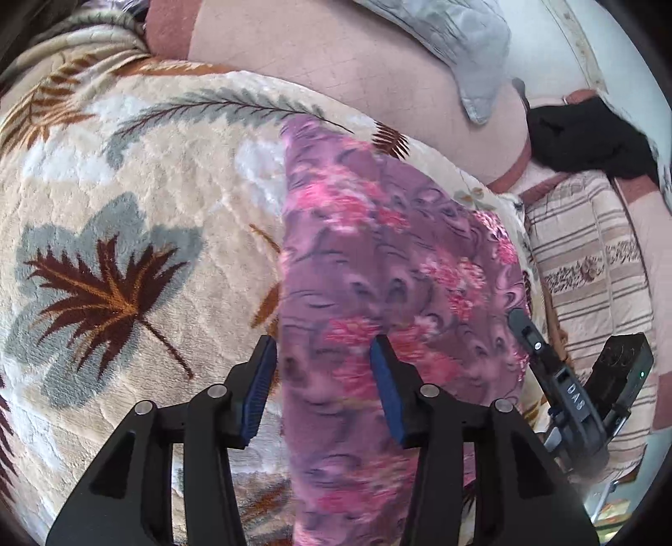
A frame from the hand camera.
Depth to the pink sheet at (357, 71), please. (Unit: inches) -> 10.6 in
Which has the larger distance to the camera, the cream leaf-patterned blanket at (125, 189) or the spot at (536, 230)? -> the spot at (536, 230)
Looking at this photo, what's the depth of the spot at (124, 294), in inches? -> 4.3 in
Camera distance of the spot at (429, 138), in inches? -> 14.7 in
How far does the spot at (452, 126) lie from the point of view of this shot, in inches? -> 13.7 in
